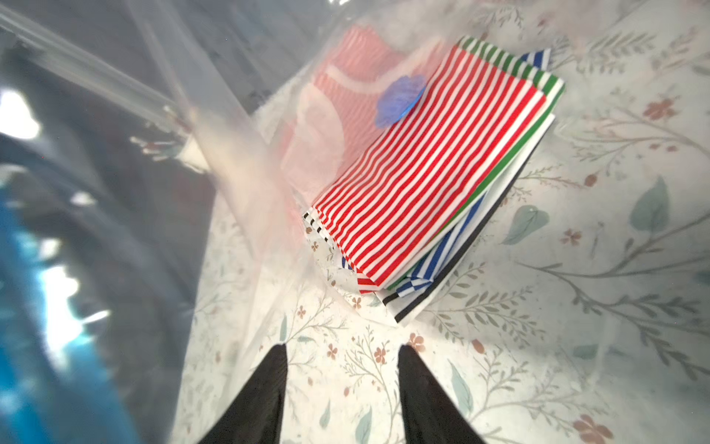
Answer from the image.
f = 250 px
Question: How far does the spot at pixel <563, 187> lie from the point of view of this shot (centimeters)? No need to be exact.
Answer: 17 cm

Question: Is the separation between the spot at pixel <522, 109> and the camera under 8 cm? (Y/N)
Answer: N

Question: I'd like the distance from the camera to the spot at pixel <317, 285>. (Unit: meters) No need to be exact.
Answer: 0.30 m

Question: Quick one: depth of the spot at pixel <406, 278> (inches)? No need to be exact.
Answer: 8 in

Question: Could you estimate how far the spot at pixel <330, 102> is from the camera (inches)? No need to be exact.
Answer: 13 in

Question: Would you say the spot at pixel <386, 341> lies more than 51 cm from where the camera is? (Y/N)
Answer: N

